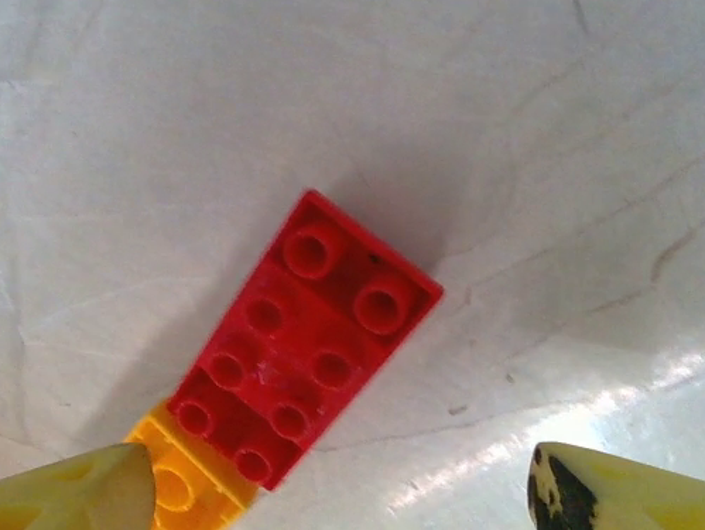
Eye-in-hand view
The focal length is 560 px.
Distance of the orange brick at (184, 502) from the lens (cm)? Approximately 13.0 cm.
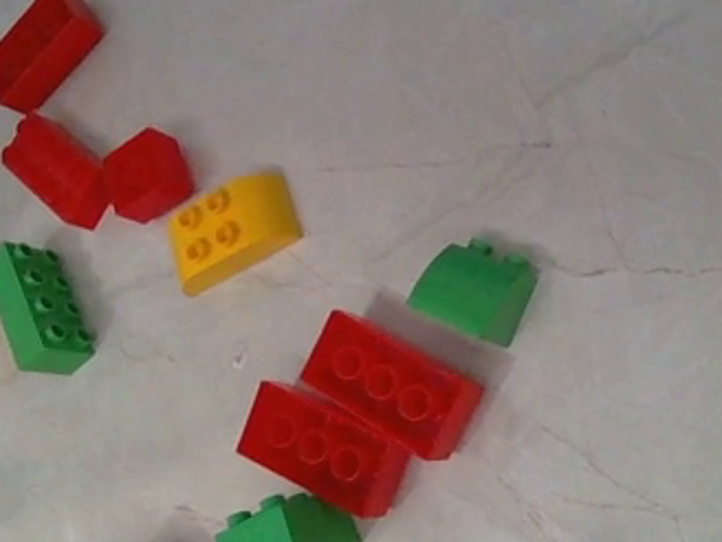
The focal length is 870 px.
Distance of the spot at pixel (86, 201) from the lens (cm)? Approximately 42.2 cm.
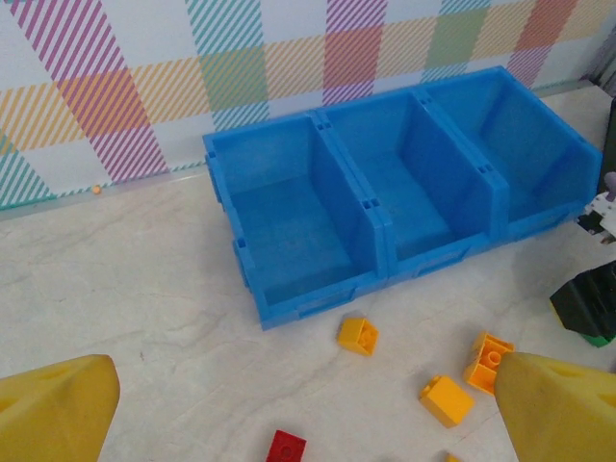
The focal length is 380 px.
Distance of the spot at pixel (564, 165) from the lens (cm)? Approximately 50.7 cm.
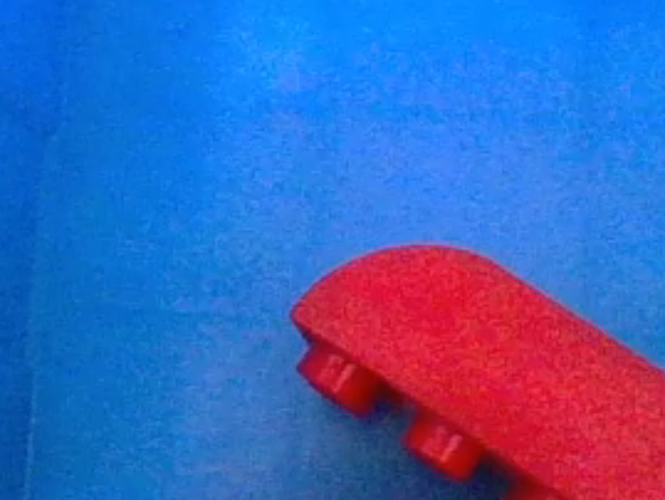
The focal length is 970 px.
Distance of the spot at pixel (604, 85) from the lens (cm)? Approximately 15.1 cm.
